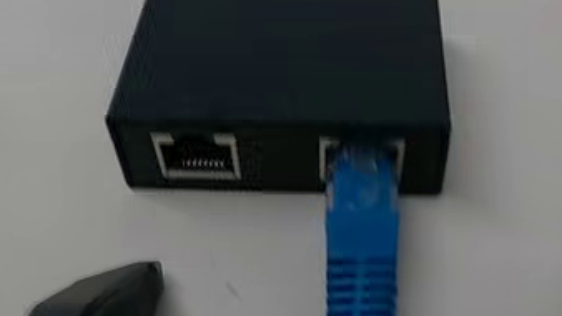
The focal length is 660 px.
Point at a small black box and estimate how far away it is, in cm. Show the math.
Pixel: (261, 64)
Endpoints: (123, 73), (445, 79)
Span in pixels = √((445 − 123)² + (79 − 73)²) = 322 px
Physical span ≈ 5.5 cm
Depth = focal length × physical span / span in pixels = 660 × 5.5 / 322 = 11.3 cm
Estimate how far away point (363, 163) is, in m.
0.107
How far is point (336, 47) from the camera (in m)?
0.117
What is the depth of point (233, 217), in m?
0.117
